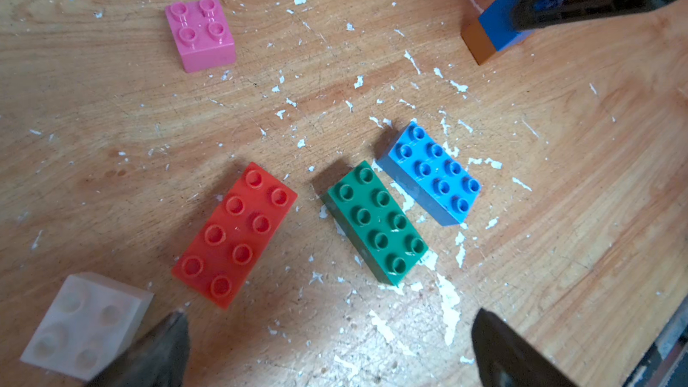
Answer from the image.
From the camera's view, which side of the white square @ (90, 323) should you push, right or left, to slide it away from the pink square @ (201, 32)? Right
If I tell someone standing where the camera is to look left of the white square @ (90, 323) to find the pink square @ (201, 32), is that correct advice? No
